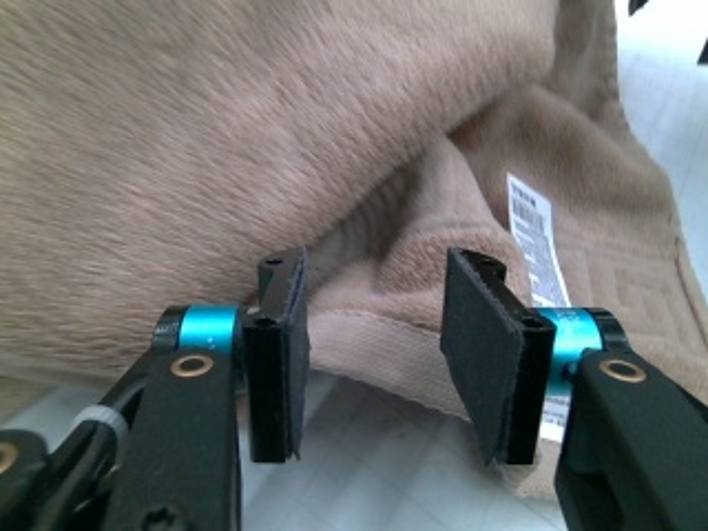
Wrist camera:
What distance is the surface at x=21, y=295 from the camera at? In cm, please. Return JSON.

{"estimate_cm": 11.2}

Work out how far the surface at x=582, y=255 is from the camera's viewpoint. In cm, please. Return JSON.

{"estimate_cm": 19.7}

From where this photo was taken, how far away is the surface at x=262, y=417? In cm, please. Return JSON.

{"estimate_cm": 7.7}

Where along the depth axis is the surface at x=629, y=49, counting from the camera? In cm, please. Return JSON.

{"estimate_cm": 32.1}

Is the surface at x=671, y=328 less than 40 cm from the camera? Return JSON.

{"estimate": true}

